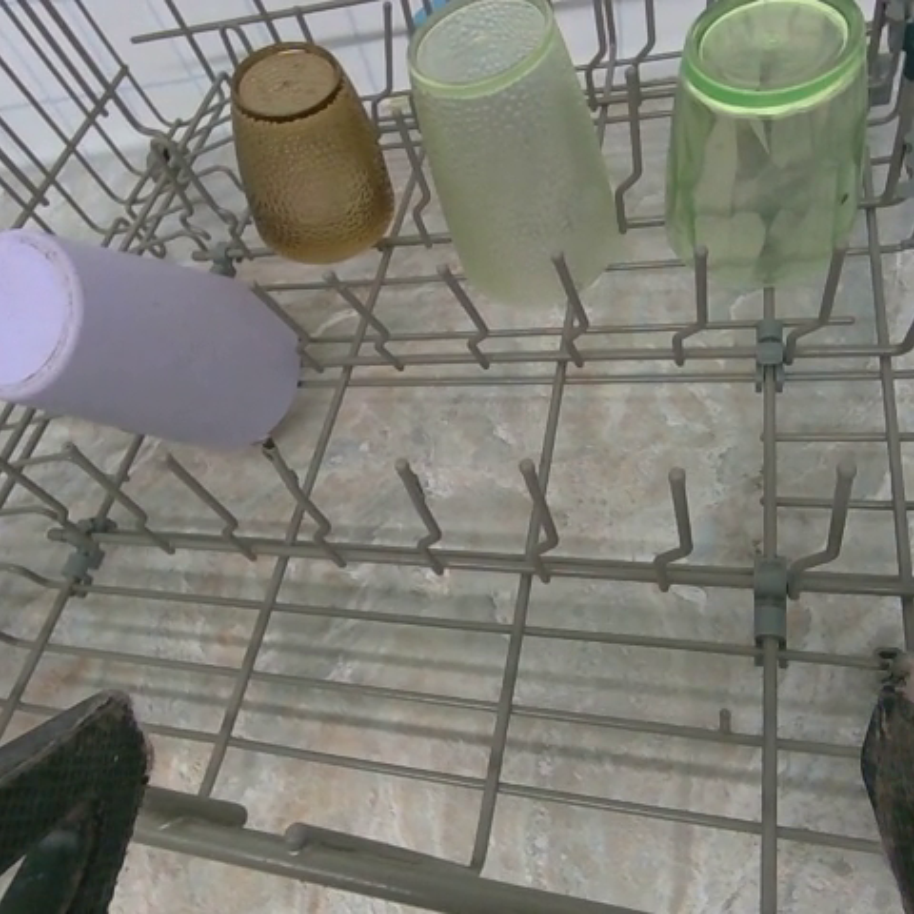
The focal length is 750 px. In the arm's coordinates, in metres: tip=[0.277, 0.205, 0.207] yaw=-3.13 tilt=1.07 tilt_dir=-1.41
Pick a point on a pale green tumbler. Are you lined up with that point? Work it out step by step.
Pale green tumbler: at (503, 115)
Spot straight below the gripper: (653, 872)
Gap right in the picture ≈ -0.012 m
Gap up in the picture ≈ 0.231 m
Picture right, in the arm's axes = (cos(yaw), sin(yaw)) = (cos(-3.13), sin(-3.13)) = (-1.000, -0.012)
Picture up, in the arm's axes = (-sin(yaw), cos(yaw)) = (0.012, -1.000)
Move = gap right × picture right + gap up × picture up = -0.012 × (-1.000, -0.012) + 0.231 × (0.012, -1.000) = (0.015, -0.231) m
Goal = tip + move = (0.277, 0.205) + (0.015, -0.231) = (0.292, -0.026) m
Length of the move = √(0.015² + (-0.231)²) = 0.231 m
Lined up (within 0.02 m)? 0.231 ≥ 0.02, so no
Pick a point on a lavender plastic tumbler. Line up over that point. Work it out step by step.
Lavender plastic tumbler: at (134, 343)
Spot straight below the gripper: (653, 872)
Gap right in the picture ≈ -0.156 m
Gap up in the picture ≈ 0.164 m
Picture right, in the arm's axes = (cos(yaw), sin(yaw)) = (cos(-3.13), sin(-3.13)) = (-1.000, -0.012)
Picture up, in the arm's axes = (-sin(yaw), cos(yaw)) = (0.012, -1.000)
Move = gap right × picture right + gap up × picture up = -0.156 × (-1.000, -0.012) + 0.164 × (0.012, -1.000) = (0.158, -0.162) m
Goal = tip + move = (0.277, 0.205) + (0.158, -0.162) = (0.435, 0.043) m
Length of the move = √(0.158² + (-0.162)²) = 0.226 m
Lined up before moving (within 0.02 m)? 0.226 ≥ 0.02, so no
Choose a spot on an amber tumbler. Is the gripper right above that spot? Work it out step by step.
Amber tumbler: at (313, 170)
Spot straight below the gripper: (653, 872)
Gap right in the picture ≈ -0.107 m
Gap up in the picture ≈ 0.269 m
Picture right, in the arm's axes = (cos(yaw), sin(yaw)) = (cos(-3.13), sin(-3.13)) = (-1.000, -0.012)
Picture up, in the arm's axes = (-sin(yaw), cos(yaw)) = (0.012, -1.000)
Move = gap right × picture right + gap up × picture up = -0.107 × (-1.000, -0.012) + 0.269 × (0.012, -1.000) = (0.110, -0.268) m
Goal = tip + move = (0.277, 0.205) + (0.110, -0.268) = (0.387, -0.063) m
Length of the move = √(0.110² + (-0.268)²) = 0.290 m
Lined up (within 0.02 m)? 0.290 ≥ 0.02, so no
